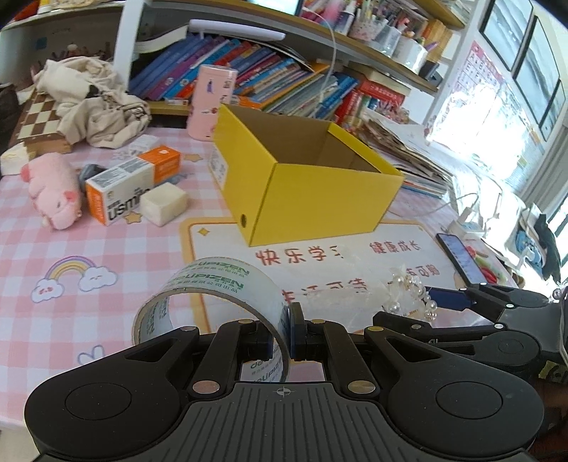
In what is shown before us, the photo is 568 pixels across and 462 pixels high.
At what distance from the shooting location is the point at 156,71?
0.48 metres

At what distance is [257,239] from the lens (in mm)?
324

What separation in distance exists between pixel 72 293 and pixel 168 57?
57.2 centimetres

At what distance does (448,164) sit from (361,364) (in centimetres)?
140.4

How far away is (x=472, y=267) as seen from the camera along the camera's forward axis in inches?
18.58

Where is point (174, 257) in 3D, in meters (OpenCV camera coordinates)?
(-0.124, 0.013, 0.278)

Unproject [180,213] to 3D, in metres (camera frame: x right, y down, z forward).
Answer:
(-0.137, -0.043, 0.328)

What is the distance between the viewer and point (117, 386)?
0.169 feet

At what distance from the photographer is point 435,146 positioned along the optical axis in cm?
118.0

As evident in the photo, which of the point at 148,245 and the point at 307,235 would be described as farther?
the point at 307,235

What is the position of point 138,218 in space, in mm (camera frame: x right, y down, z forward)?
(-187, -35, 300)

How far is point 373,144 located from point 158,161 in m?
0.58

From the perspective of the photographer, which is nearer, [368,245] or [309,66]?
[368,245]

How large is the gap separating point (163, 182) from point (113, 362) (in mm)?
330

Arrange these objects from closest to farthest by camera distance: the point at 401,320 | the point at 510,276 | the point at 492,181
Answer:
the point at 401,320
the point at 510,276
the point at 492,181

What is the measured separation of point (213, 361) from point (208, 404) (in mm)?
19

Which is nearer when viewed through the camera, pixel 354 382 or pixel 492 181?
pixel 354 382

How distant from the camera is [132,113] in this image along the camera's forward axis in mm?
434

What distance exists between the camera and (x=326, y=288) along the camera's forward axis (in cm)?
31.9

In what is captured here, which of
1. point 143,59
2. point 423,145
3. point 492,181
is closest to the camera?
point 143,59

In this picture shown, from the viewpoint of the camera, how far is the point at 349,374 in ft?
0.21

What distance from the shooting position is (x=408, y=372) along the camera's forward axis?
6.1 centimetres

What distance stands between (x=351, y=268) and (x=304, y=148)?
10.54 inches
